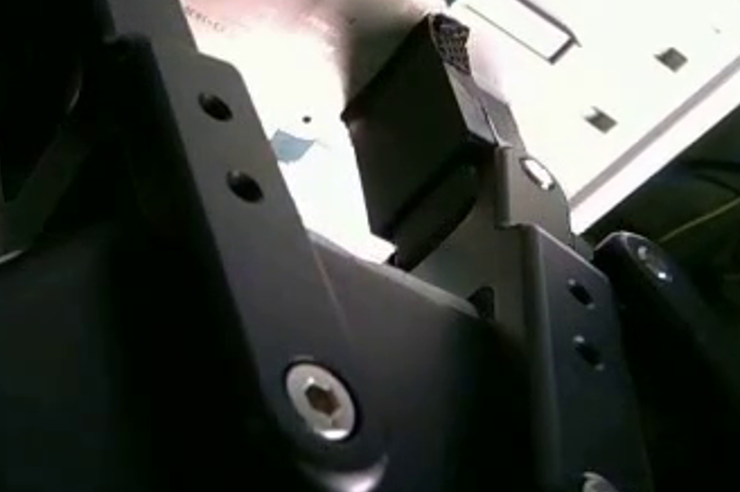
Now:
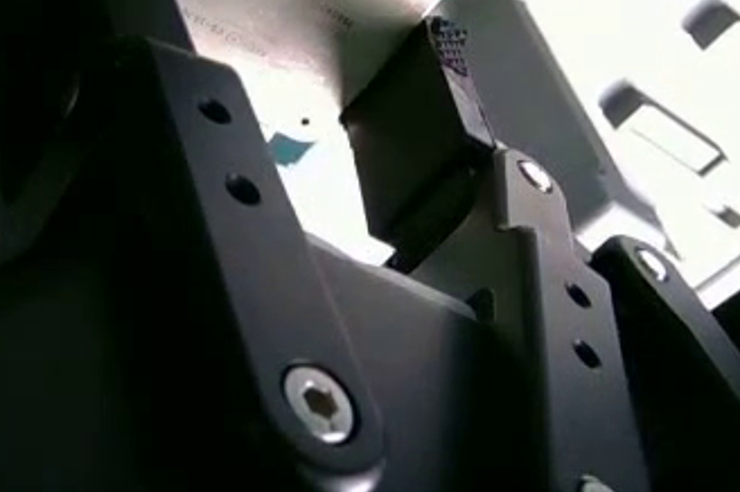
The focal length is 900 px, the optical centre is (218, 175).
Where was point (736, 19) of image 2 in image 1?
out of view
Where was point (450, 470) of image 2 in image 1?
on the gripper
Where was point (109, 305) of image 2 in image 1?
on the gripper
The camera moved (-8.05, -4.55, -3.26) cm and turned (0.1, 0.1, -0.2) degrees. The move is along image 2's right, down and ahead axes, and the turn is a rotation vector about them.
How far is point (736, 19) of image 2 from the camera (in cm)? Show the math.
Match in image 1: out of view, so can't triangulate
Depth by eye: about 35.8 cm
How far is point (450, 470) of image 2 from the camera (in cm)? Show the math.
Match in image 1: it moves with the camera, so can't triangulate
Depth by eye: about 8.2 cm
